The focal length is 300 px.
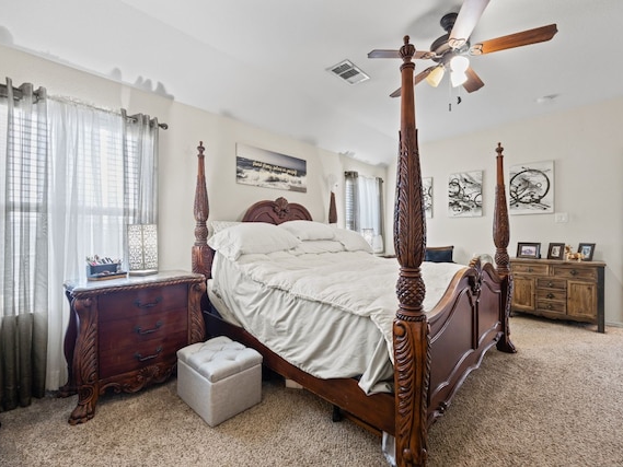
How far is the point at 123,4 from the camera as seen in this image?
1.99 metres

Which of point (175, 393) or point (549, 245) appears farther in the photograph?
point (549, 245)

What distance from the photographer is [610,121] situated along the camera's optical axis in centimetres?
342

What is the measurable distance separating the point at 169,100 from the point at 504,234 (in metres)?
3.35

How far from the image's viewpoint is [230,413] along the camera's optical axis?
182 cm

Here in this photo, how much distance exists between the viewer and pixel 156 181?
8.69 ft

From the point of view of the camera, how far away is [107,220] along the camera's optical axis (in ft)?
7.97

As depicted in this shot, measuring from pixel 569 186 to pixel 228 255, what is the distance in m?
4.21

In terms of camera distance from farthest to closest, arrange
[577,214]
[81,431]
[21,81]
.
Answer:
[577,214], [21,81], [81,431]

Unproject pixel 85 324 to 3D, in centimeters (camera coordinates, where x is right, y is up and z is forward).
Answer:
(-135, -55, 187)

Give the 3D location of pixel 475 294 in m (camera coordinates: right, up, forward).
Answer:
(1.14, -0.42, 2.04)

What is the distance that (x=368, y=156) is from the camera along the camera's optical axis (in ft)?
16.2

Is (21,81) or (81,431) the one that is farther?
(21,81)

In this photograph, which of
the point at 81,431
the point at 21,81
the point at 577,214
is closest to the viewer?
the point at 81,431

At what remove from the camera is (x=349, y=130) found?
413cm

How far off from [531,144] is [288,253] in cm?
364

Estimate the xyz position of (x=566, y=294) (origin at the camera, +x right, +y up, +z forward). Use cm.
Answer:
(300, -72, 343)

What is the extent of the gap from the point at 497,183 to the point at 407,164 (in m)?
2.03

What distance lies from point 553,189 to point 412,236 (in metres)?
3.76

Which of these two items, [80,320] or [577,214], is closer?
[80,320]

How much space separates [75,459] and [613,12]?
4223mm

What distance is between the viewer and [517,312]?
3874mm

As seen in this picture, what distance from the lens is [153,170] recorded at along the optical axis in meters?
2.63
